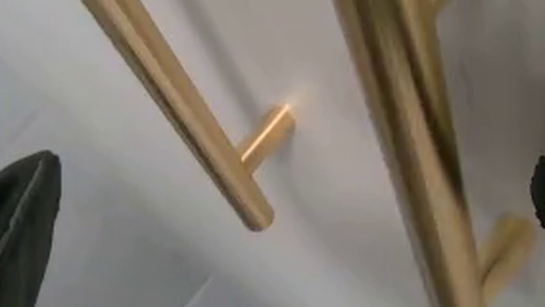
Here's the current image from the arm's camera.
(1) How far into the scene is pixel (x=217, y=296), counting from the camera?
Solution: Roughly 0.829 m.
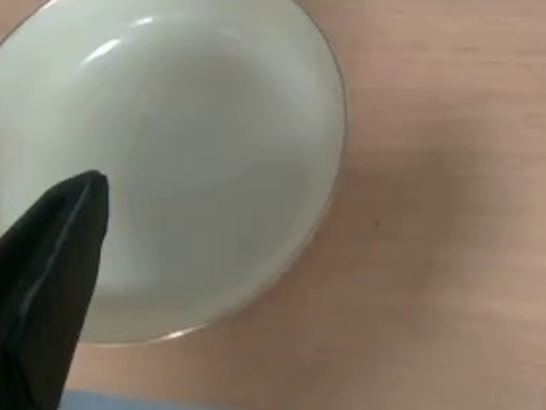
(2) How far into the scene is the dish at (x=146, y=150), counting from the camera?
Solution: Roughly 0.243 m.
